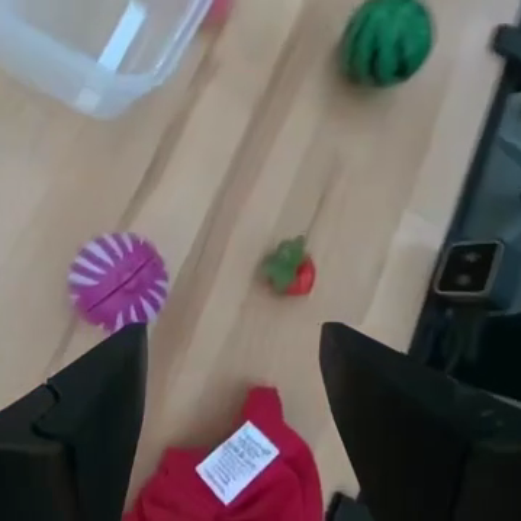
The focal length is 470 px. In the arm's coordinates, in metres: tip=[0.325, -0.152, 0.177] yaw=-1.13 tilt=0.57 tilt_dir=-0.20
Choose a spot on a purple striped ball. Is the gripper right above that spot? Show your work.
Purple striped ball: pixel (118, 279)
Spot straight below the gripper: (102, 326)
Gap right in the picture ≈ 0.002 m
Gap up in the picture ≈ 0.027 m
Picture right, in the arm's axes = (cos(yaw), sin(yaw)) = (cos(-1.13), sin(-1.13)) = (0.427, -0.904)
Picture up, in the arm's axes = (-sin(yaw), cos(yaw)) = (0.904, 0.427)
Move = gap right * picture right + gap up * picture up = 0.002 * (0.427, -0.904) + 0.027 * (0.904, 0.427) = (0.025, 0.010) m
Goal = tip + move = (0.325, -0.152) + (0.025, 0.010) = (0.350, -0.142) m
Length of the move = sqrt(0.025^2 + 0.010^2) = 0.027 m
Lined up (within 0.02 m)? 0.027 >= 0.02, so no
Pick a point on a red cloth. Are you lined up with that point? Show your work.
Red cloth: pixel (234, 465)
Spot straight below the gripper: (102, 326)
Gap right in the picture ≈ 0.066 m
Gap up in the picture ≈ -0.075 m
Picture right, in the arm's axes = (cos(yaw), sin(yaw)) = (cos(-1.13), sin(-1.13)) = (0.427, -0.904)
Picture up, in the arm's axes = (-sin(yaw), cos(yaw)) = (0.904, 0.427)
Move = gap right * picture right + gap up * picture up = 0.066 * (0.427, -0.904) + (-0.075) * (0.904, 0.427) = (-0.040, -0.092) m
Goal = tip + move = (0.325, -0.152) + (-0.040, -0.092) = (0.285, -0.244) m
Length of the move = sqrt((-0.040)^2 + (-0.092)^2) = 0.100 m
Lined up (within 0.02 m)? 0.100 >= 0.02, so no
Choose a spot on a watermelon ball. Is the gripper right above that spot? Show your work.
Watermelon ball: pixel (386, 35)
Spot straight below the gripper: (102, 326)
Gap right in the picture ≈ 0.171 m
Gap up in the picture ≈ 0.189 m
Picture right, in the arm's axes = (cos(yaw), sin(yaw)) = (cos(-1.13), sin(-1.13)) = (0.427, -0.904)
Picture up, in the arm's axes = (-sin(yaw), cos(yaw)) = (0.904, 0.427)
Move = gap right * picture right + gap up * picture up = 0.171 * (0.427, -0.904) + 0.189 * (0.904, 0.427) = (0.244, -0.074) m
Goal = tip + move = (0.325, -0.152) + (0.244, -0.074) = (0.569, -0.226) m
Length of the move = sqrt(0.244^2 + (-0.074)^2) = 0.255 m
Lined up (within 0.02 m)? 0.255 >= 0.02, so no
